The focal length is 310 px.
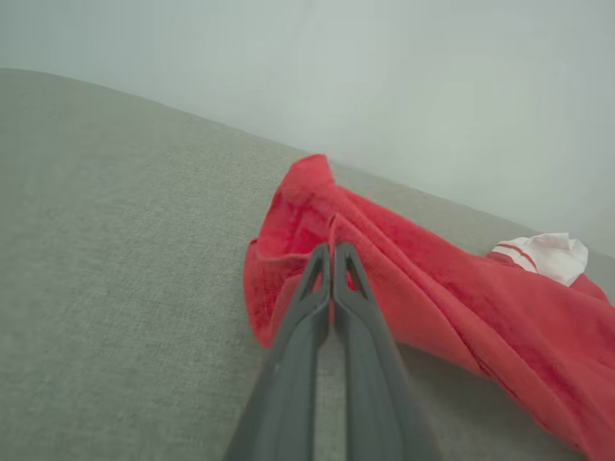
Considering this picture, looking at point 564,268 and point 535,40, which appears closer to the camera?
point 564,268

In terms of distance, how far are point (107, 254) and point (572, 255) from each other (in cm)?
41.5

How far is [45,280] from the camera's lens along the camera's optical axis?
16.9 centimetres

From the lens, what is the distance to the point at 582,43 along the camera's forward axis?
1.433 ft

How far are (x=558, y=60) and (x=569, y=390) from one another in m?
0.52

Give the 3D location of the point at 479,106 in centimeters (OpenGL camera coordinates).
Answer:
(29.0, 21.0, -50.2)

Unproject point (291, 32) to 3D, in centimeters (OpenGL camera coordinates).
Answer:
(-2.3, 29.0, -45.6)

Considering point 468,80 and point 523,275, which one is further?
point 468,80

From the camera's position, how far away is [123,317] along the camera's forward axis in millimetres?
167

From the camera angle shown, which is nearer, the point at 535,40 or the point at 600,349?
the point at 600,349

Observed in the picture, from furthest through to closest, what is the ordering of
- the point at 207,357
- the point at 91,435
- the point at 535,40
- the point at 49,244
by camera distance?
the point at 535,40, the point at 49,244, the point at 207,357, the point at 91,435

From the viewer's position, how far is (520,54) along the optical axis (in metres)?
0.45

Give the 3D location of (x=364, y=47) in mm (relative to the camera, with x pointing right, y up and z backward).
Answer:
(86, 275, -464)

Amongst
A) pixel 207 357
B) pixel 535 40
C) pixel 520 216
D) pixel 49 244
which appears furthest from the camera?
pixel 520 216

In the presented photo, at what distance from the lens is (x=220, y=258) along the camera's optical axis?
0.696 feet

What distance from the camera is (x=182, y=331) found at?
170 millimetres

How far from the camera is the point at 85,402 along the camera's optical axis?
13.7 cm

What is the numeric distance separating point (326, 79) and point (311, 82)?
0.078ft

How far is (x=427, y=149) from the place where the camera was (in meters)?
0.55

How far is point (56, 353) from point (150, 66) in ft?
1.57

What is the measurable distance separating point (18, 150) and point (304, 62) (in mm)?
378

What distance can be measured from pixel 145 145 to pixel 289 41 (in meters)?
0.29

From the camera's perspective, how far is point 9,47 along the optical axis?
1.557 feet
